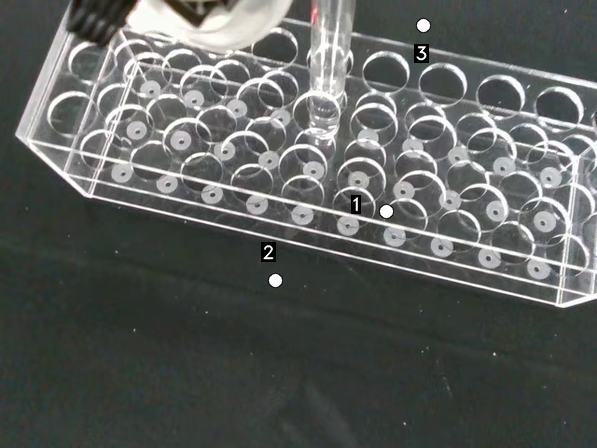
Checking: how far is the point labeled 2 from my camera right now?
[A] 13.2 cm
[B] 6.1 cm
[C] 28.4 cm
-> C
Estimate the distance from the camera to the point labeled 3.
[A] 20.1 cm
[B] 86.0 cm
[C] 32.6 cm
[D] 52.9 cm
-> C
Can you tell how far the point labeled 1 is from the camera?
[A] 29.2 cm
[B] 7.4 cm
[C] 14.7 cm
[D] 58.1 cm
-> A
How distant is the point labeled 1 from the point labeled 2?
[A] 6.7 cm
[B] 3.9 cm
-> A
